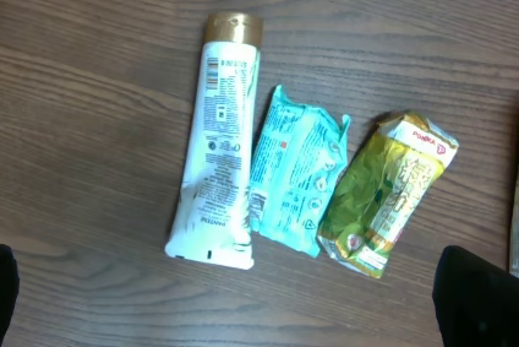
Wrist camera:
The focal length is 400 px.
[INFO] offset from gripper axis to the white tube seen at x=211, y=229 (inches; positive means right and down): -0.3, 5.9
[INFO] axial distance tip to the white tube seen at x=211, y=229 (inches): 7.5
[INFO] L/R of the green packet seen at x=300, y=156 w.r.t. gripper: right
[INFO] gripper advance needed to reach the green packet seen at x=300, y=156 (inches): 8.9
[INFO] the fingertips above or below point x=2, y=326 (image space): above
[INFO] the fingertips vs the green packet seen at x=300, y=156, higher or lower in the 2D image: lower
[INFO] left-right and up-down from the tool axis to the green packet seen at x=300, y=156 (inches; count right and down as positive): 2.8, 4.0
